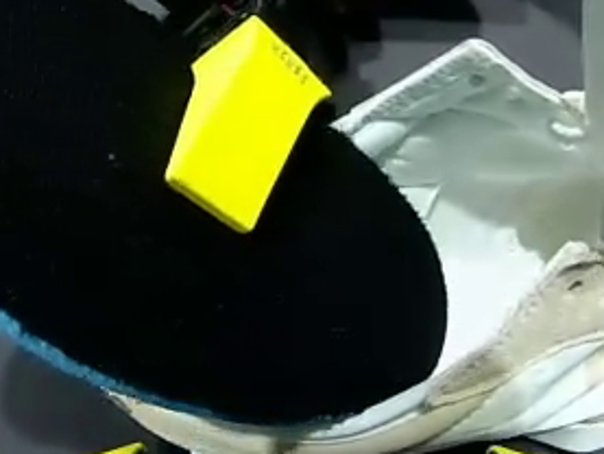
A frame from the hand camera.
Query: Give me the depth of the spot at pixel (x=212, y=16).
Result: approximately 14.2 cm
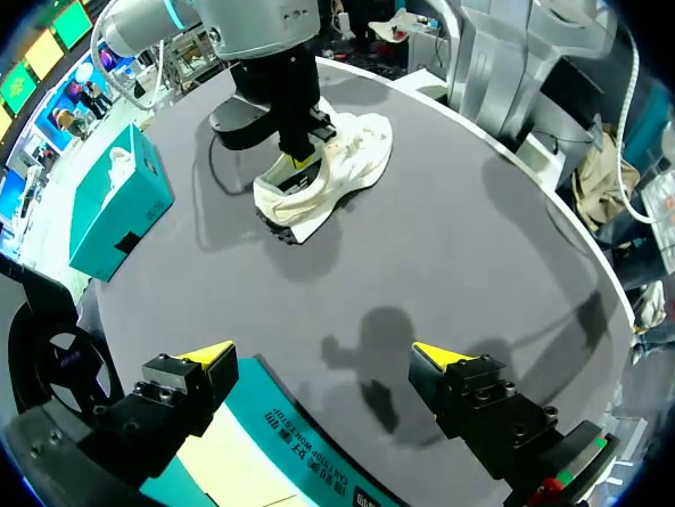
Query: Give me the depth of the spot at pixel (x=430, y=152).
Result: approximately 42.1 cm
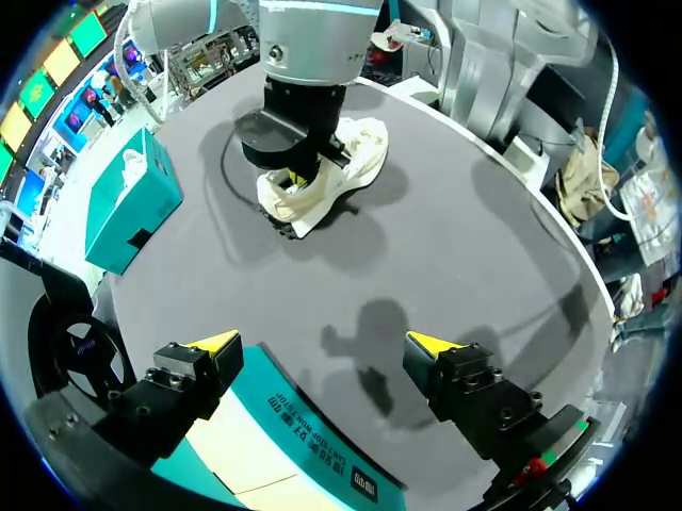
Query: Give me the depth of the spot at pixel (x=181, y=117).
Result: approximately 65.2 cm
